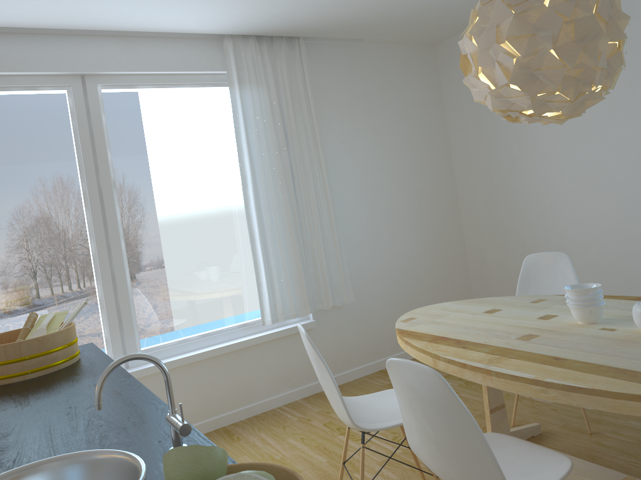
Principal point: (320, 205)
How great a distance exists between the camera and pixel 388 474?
2.81 m

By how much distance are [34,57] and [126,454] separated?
2957 millimetres

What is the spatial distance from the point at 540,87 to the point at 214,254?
2596 mm

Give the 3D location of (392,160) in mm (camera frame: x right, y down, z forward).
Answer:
(613, -384, 4742)

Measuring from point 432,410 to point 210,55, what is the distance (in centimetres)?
308

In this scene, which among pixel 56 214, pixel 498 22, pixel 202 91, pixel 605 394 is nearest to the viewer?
pixel 605 394

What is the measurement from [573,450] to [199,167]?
2855mm

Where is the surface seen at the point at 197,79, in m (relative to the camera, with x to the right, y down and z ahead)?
(-0.88, -0.90, 3.96)

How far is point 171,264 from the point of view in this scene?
3796 millimetres

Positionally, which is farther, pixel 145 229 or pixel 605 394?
pixel 145 229

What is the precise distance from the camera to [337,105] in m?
4.49

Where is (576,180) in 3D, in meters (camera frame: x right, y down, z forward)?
(1.88, -0.18, 4.08)

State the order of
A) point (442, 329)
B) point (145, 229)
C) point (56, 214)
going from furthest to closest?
point (145, 229) → point (56, 214) → point (442, 329)

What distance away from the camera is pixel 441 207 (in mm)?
4991

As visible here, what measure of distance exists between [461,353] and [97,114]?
107 inches

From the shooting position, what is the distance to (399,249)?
4.70 meters

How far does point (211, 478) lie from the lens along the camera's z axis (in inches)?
25.2

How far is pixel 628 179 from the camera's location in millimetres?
3748

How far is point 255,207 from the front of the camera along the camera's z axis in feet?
13.0

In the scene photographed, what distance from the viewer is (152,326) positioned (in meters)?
3.70

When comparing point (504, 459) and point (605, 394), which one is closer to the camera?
point (605, 394)

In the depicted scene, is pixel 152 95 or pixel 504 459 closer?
pixel 504 459

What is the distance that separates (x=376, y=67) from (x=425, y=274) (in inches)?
72.6
